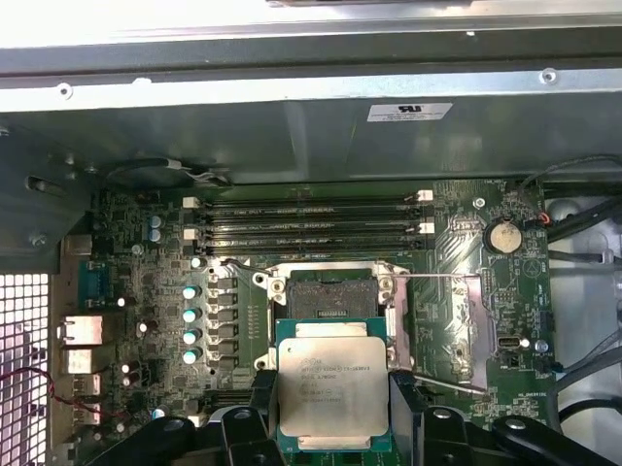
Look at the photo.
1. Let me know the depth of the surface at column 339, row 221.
25.4 cm, roughly.
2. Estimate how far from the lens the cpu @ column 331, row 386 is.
About 15.2 cm.
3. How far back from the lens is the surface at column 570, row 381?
Roughly 21.7 cm.
